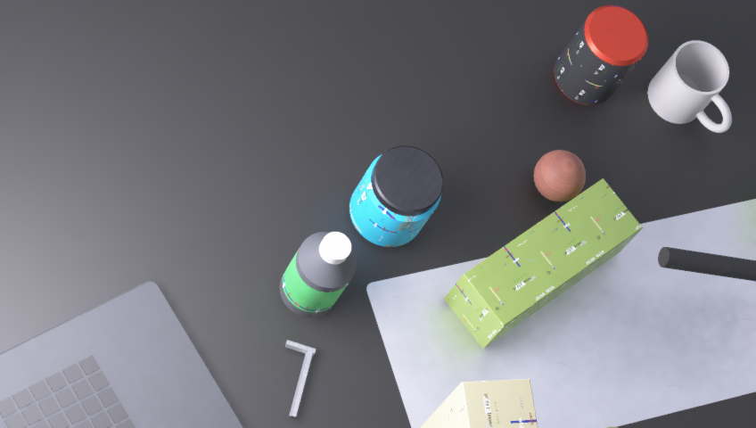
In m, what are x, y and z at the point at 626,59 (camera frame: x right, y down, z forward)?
(0.270, -0.168, 2.498)

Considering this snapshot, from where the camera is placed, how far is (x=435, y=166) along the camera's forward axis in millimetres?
2402

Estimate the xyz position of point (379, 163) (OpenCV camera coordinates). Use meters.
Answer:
(0.001, -0.052, 2.386)

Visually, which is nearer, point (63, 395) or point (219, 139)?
point (63, 395)

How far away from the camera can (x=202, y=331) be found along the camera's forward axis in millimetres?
2369

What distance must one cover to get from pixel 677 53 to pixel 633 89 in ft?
0.27

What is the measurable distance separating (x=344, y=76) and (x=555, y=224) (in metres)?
0.29

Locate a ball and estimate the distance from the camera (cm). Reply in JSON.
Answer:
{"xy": [559, 176], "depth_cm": 248.7}

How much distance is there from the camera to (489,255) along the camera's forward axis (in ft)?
8.16

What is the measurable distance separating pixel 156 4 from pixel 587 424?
0.65m

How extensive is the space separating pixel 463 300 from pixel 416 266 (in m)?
0.07

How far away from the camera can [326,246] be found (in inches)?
90.65

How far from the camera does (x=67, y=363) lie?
2305 mm

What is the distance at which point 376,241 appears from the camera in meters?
2.44

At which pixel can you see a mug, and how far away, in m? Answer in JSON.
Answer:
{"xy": [691, 86], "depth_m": 2.634}

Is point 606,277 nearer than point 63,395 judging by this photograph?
No

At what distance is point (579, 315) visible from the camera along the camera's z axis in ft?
8.16

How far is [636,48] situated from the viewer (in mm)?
2507
